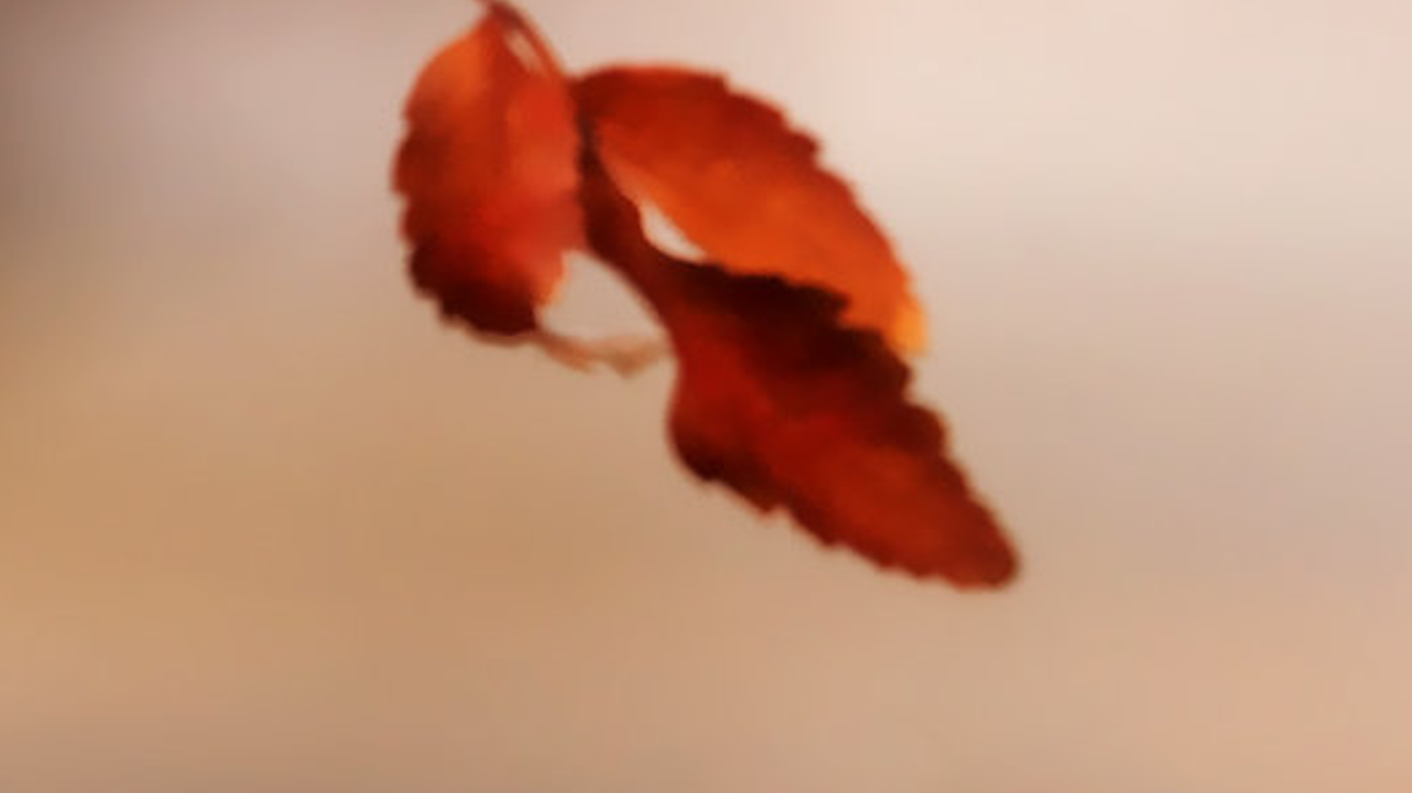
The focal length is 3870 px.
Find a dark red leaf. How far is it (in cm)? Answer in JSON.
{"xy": [816, 420], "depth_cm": 64.7}
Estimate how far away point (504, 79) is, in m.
0.678
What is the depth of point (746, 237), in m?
0.676
